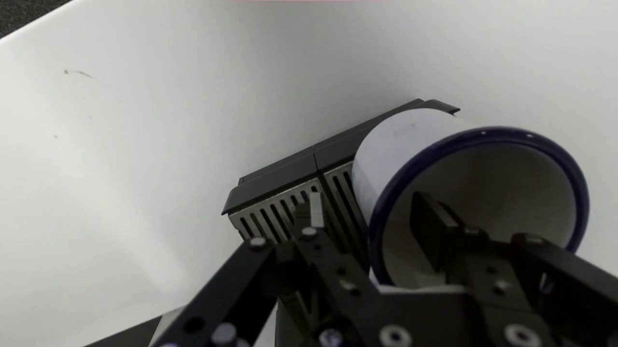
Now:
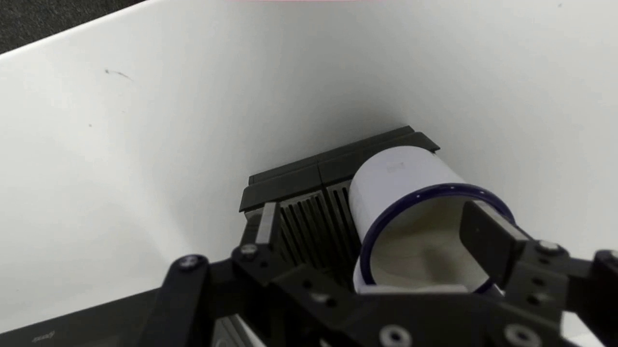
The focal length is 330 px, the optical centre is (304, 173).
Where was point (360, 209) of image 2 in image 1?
[364, 187]
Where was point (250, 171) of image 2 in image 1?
[240, 172]
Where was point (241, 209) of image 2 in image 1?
[224, 211]
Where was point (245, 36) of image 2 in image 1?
[217, 12]
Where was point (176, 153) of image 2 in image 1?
[154, 156]
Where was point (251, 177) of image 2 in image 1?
[241, 178]
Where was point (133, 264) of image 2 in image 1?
[120, 291]
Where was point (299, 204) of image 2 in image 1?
[293, 198]
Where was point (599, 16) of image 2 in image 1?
out of view
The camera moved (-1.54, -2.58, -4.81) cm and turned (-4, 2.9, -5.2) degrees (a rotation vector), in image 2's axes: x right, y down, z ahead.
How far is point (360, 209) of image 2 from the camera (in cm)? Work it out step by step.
In image 1: (364, 187)
Lens distortion: small
Corrected for the turn = (364, 187) rotated by (4, -2.9, 5.2) degrees = (346, 169)
Disparity in y = 169 - 209 = -40 px
Pixels from centre = 169 - 173 = -4 px
Depth = (focal length · move down - pixels from centre · move ahead) / disparity = (330 · (-2.58) - (-4) · (-4.81)) / (-40) = (-851.4 - 19.24) / (-40) = -870.64 / (-40) = 21.8 cm
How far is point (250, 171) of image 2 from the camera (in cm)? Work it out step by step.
In image 1: (240, 172)
Lens distortion: small
Corrected for the turn = (240, 172) rotated by (4, -2.9, 5.2) degrees = (224, 142)
Disparity in y = 142 - 171 = -29 px
Pixels from centre = 142 - 173 = -31 px
Depth = (focal length · move down - pixels from centre · move ahead) / disparity = (330 · (-2.58) - (-31) · (-4.81)) / (-29) = (-851.4 - 149.11) / (-29) = -1000.51 / (-29) = 34.5 cm
